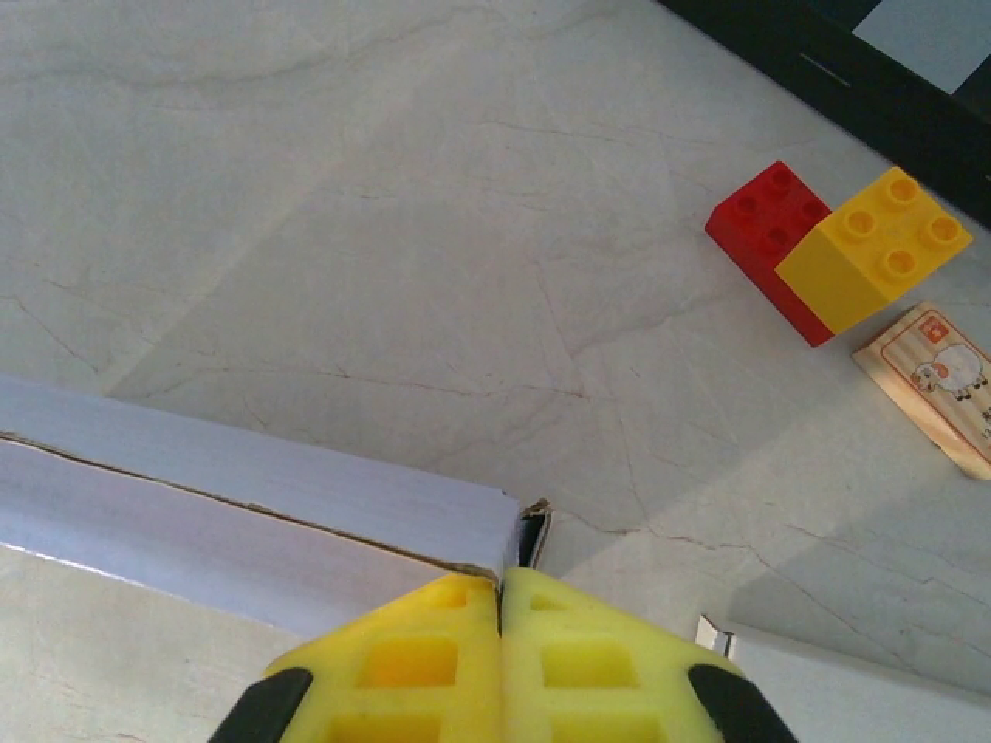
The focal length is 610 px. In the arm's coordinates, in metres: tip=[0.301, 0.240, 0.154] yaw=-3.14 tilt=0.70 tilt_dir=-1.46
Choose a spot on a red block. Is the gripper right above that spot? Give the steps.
Red block: pixel (771, 212)
Where the gripper would land: (531, 555)
Error right in the image ≈ 0.092 m
Error up in the image ≈ 0.122 m
Image right, in the arm's axes = (cos(yaw), sin(yaw)) = (cos(-3.14), sin(-3.14)) = (-1.000, -0.002)
Image up, in the arm's axes = (-sin(yaw), cos(yaw)) = (0.002, -1.000)
Move = error right × image right + error up × image up = 0.092 × (-1.000, -0.002) + 0.122 × (0.002, -1.000) = (-0.092, -0.122) m
Target = tip + move = (0.301, 0.240) + (-0.092, -0.122) = (0.209, 0.118) m
Length of the move = √((-0.092)² + (-0.122)²) = 0.153 m
Lined up (within 0.02 m)? 0.153 ≥ 0.02, so no
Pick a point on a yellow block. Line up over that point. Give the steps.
Yellow block: pixel (889, 236)
Where the gripper would land: (531, 555)
Error right in the image ≈ 0.111 m
Error up in the image ≈ 0.094 m
Image right, in the arm's axes = (cos(yaw), sin(yaw)) = (cos(-3.14), sin(-3.14)) = (-1.000, -0.002)
Image up, in the arm's axes = (-sin(yaw), cos(yaw)) = (0.002, -1.000)
Move = error right × image right + error up × image up = 0.111 × (-1.000, -0.002) + 0.094 × (0.002, -1.000) = (-0.111, -0.094) m
Target = tip + move = (0.301, 0.240) + (-0.111, -0.094) = (0.190, 0.146) m
Length of the move = √((-0.111)² + (-0.094)²) = 0.145 m
Lined up before the move (within 0.02 m)? 0.145 ≥ 0.02, so no
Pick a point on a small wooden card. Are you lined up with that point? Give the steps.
Small wooden card: pixel (931, 370)
Where the gripper would land: (531, 555)
Error right in the image ≈ 0.142 m
Error up in the image ≈ 0.063 m
Image right, in the arm's axes = (cos(yaw), sin(yaw)) = (cos(-3.14), sin(-3.14)) = (-1.000, -0.002)
Image up, in the arm's axes = (-sin(yaw), cos(yaw)) = (0.002, -1.000)
Move = error right × image right + error up × image up = 0.142 × (-1.000, -0.002) + 0.063 × (0.002, -1.000) = (-0.142, -0.063) m
Target = tip + move = (0.301, 0.240) + (-0.142, -0.063) = (0.159, 0.177) m
Length of the move = √((-0.142)² + (-0.063)²) = 0.155 m
Lined up (within 0.02 m)? 0.155 ≥ 0.02, so no
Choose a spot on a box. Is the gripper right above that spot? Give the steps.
Box: pixel (833, 697)
Where the gripper would land: (531, 555)
Error right in the image ≈ 0.093 m
Error up in the image ≈ -0.041 m
Image right, in the arm's axes = (cos(yaw), sin(yaw)) = (cos(-3.14), sin(-3.14)) = (-1.000, -0.002)
Image up, in the arm's axes = (-sin(yaw), cos(yaw)) = (0.002, -1.000)
Move = error right × image right + error up × image up = 0.093 × (-1.000, -0.002) + (-0.041) × (0.002, -1.000) = (-0.093, 0.041) m
Target = tip + move = (0.301, 0.240) + (-0.093, 0.041) = (0.208, 0.281) m
Length of the move = √((-0.093)² + 0.041²) = 0.102 m
Lined up (within 0.02 m)? 0.102 ≥ 0.02, so no
